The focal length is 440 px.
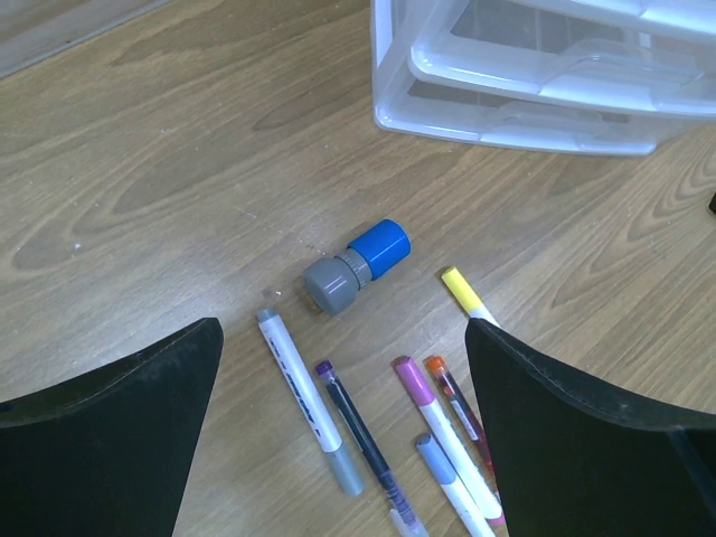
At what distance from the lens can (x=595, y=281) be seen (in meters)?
0.330

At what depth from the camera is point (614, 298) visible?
333 mm

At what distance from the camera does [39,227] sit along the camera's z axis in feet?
0.780

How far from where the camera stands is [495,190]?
316 mm

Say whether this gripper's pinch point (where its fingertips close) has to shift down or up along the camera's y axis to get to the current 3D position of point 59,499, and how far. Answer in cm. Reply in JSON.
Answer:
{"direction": "down", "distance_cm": 1.9}

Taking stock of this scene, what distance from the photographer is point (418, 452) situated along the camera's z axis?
0.279m

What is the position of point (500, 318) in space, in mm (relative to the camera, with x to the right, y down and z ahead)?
(97, 31, 305)

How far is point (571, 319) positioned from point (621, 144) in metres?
0.142

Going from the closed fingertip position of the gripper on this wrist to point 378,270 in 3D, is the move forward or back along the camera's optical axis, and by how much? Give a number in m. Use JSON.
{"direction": "forward", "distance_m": 0.111}

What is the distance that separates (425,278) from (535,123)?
125 millimetres

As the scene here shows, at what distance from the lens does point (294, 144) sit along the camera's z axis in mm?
281

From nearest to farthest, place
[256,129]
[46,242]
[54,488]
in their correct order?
1. [54,488]
2. [46,242]
3. [256,129]

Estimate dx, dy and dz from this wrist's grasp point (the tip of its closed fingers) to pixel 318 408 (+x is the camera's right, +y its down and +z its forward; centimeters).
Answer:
(-1.9, 6.0, 10.7)

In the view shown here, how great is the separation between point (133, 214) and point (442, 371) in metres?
0.210

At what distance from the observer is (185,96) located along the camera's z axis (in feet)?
0.872

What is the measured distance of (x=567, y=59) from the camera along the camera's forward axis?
226 millimetres

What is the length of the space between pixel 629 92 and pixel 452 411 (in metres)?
0.222

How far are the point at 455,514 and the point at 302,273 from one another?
184 mm

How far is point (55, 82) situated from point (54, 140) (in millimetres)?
34

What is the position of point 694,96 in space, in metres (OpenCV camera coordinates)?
(0.202, -0.107, 0.263)

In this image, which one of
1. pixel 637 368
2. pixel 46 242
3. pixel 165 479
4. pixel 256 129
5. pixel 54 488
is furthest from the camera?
pixel 637 368

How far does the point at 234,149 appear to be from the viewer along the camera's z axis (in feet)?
0.886

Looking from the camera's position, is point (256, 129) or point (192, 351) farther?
point (256, 129)

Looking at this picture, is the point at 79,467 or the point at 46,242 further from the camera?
the point at 46,242

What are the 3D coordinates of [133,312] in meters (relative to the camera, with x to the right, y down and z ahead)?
(-0.128, 0.022, 0.245)

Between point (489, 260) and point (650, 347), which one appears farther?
point (650, 347)

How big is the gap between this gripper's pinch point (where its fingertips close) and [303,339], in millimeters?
124
